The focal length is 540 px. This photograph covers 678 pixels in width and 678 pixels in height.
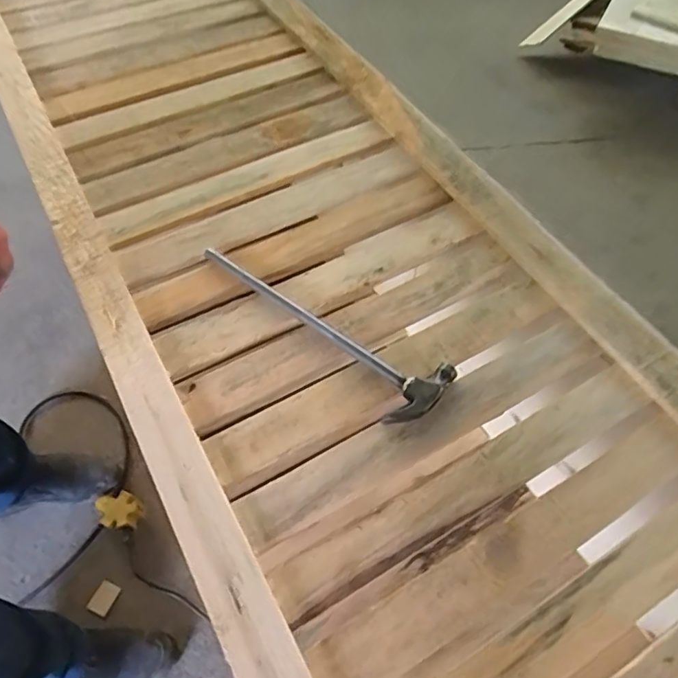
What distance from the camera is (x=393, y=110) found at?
94.4 centimetres

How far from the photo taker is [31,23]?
3.523 ft

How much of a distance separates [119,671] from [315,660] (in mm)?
589

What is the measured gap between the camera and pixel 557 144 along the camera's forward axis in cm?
221.8

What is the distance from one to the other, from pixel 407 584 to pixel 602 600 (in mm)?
193

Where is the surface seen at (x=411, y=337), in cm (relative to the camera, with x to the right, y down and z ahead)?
(9.4, -0.2, 69.5)

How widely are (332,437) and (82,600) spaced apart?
27.74 inches

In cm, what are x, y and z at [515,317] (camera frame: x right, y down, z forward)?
(23.9, -3.0, 72.6)

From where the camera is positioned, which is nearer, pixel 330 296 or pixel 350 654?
pixel 350 654

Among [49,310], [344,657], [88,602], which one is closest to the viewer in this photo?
[344,657]

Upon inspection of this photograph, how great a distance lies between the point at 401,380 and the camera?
64.5cm

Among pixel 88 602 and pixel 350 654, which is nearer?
pixel 350 654

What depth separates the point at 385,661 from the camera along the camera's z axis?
1.652 feet

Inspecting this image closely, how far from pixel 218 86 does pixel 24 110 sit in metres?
0.334

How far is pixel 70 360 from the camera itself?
4.182ft

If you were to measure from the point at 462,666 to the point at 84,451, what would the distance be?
916mm

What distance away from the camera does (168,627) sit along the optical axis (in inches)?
37.92

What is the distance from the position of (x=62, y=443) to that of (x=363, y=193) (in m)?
0.835

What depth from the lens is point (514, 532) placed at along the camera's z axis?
1.865ft

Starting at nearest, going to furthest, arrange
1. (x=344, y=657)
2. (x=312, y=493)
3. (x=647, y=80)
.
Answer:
(x=344, y=657), (x=312, y=493), (x=647, y=80)

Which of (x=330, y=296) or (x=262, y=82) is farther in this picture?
(x=262, y=82)

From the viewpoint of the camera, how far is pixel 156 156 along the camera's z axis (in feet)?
2.890

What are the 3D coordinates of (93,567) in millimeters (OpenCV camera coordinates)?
(-471, 437, 1027)
